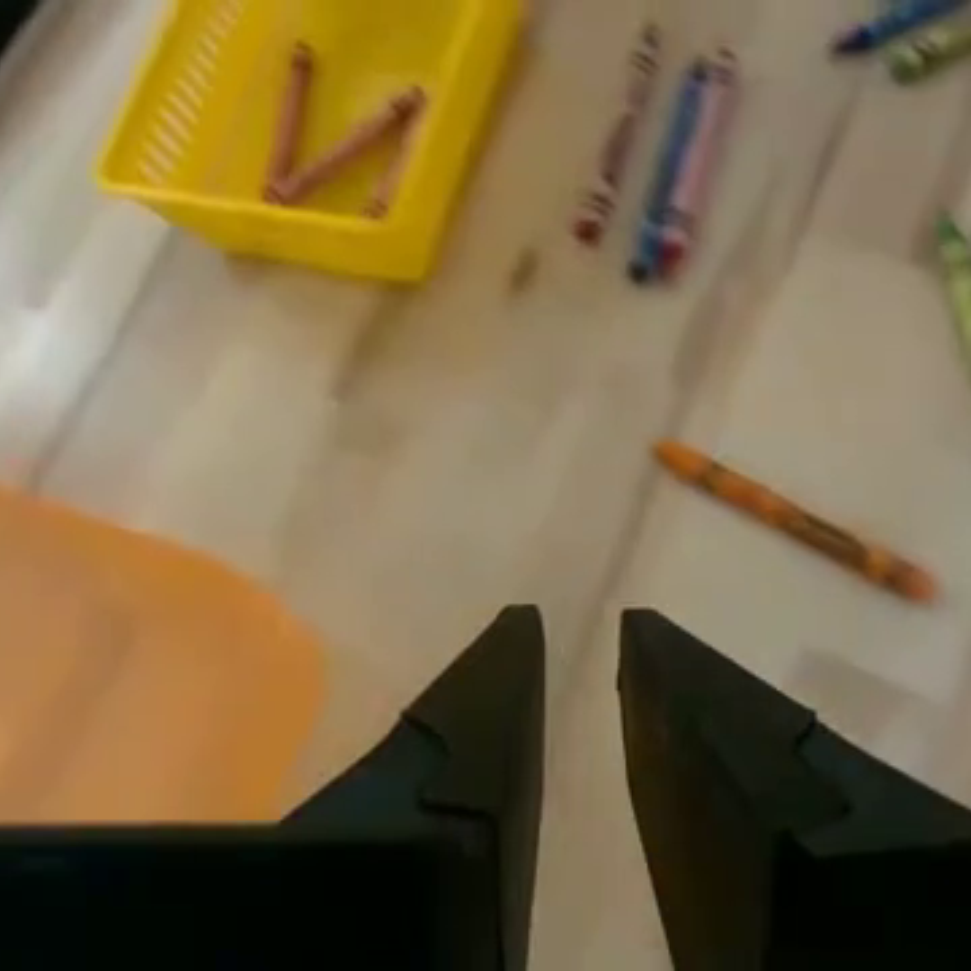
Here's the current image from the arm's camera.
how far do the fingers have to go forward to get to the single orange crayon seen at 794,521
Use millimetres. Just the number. 145
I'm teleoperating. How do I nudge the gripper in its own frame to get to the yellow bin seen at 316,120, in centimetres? left: 8, then up: 8, then forward: 28
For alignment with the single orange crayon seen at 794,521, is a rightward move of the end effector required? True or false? True
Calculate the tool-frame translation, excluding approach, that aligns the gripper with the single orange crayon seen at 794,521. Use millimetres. right: 76, then down: 41
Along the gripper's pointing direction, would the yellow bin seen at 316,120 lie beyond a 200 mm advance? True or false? True
